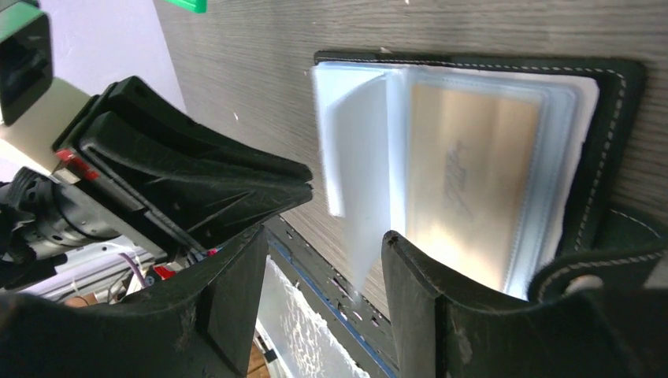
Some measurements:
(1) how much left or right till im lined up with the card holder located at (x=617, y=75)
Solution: right by 3.1 inches
